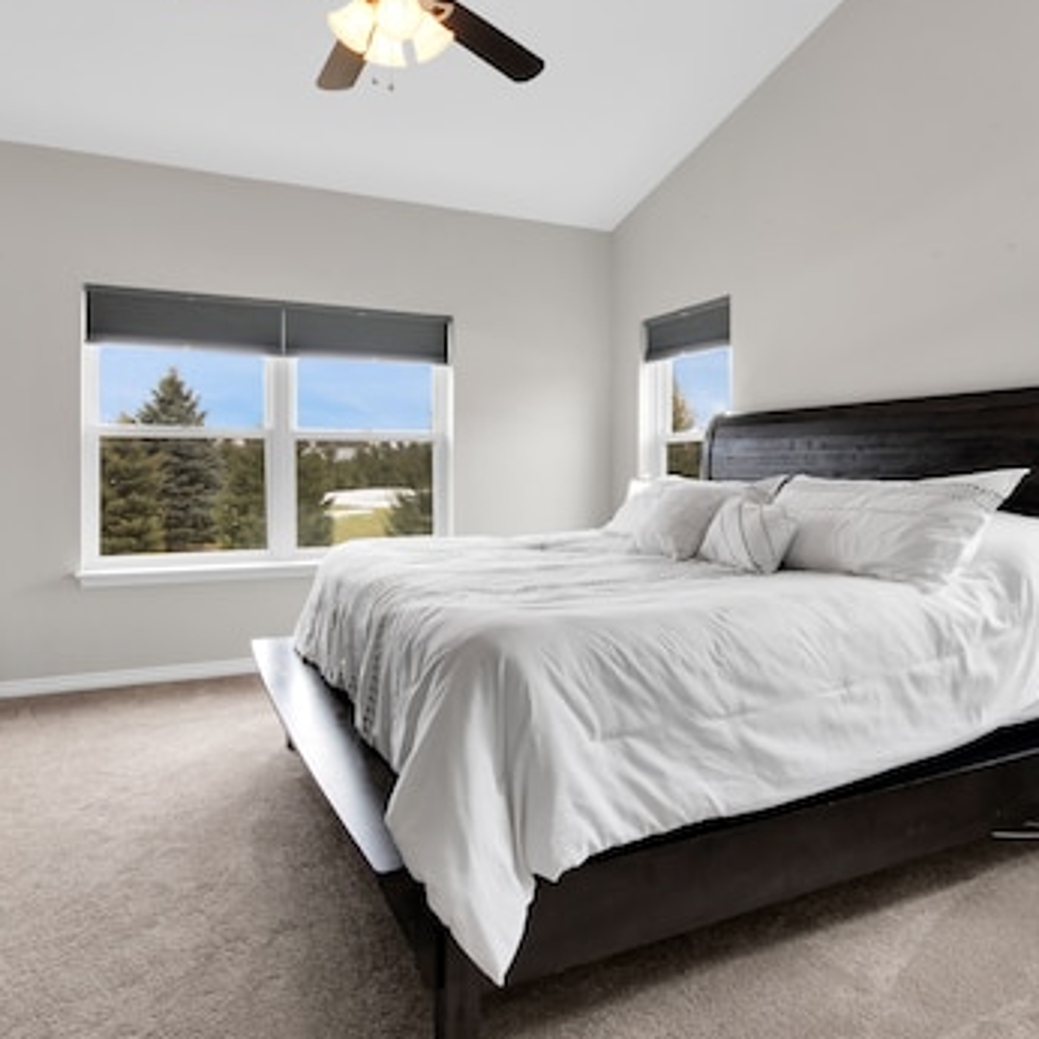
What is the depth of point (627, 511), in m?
3.588
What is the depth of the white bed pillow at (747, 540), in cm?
277.0
